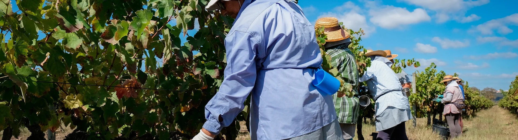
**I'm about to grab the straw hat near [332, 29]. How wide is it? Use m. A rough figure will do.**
0.3 metres

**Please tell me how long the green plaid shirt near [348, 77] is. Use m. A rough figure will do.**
0.7 metres

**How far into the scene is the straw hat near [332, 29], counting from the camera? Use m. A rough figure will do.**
4.6 metres

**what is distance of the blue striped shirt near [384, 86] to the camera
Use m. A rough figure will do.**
4.7 metres

